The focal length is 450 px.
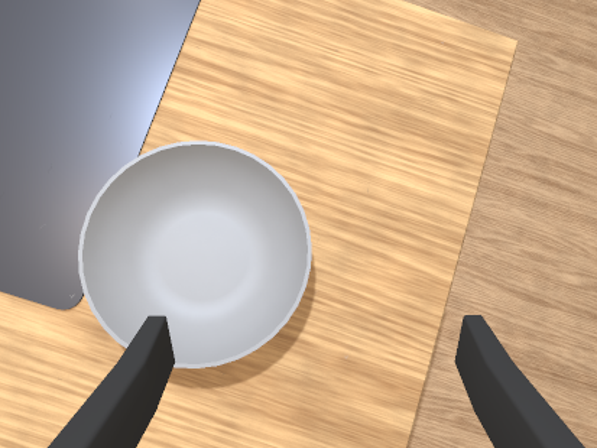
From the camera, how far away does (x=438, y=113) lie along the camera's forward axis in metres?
0.408

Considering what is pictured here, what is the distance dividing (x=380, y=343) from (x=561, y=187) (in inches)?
43.52

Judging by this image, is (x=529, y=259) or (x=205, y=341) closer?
(x=205, y=341)

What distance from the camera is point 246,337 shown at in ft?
1.095

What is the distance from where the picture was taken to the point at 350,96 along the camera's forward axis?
40.7cm

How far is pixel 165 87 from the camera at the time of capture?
398 mm

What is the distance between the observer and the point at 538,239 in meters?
1.197

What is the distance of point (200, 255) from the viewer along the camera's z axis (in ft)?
1.198

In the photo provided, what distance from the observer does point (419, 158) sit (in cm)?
39.9

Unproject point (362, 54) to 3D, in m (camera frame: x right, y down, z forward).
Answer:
(0.058, -0.154, 0.416)

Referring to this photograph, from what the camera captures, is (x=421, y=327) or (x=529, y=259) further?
(x=529, y=259)

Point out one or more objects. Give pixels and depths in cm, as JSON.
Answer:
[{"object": "bowl", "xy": [195, 250], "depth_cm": 36.6}]

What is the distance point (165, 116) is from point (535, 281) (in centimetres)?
110.4

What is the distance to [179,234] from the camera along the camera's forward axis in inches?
14.48

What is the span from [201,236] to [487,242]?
1.008 metres

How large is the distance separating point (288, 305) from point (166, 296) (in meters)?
0.100

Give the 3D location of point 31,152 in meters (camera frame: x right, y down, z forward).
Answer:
(-0.221, -0.059, 0.380)
